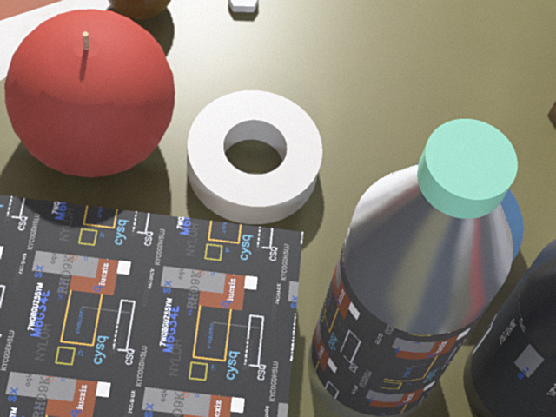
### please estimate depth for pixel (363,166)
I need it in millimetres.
about 573 millimeters

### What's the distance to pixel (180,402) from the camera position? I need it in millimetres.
about 471 millimeters

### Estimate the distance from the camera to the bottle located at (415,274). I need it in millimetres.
about 382 millimeters

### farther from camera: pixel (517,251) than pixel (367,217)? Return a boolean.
true

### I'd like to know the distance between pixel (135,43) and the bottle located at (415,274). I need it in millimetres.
about 197 millimeters

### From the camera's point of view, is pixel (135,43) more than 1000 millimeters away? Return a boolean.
false

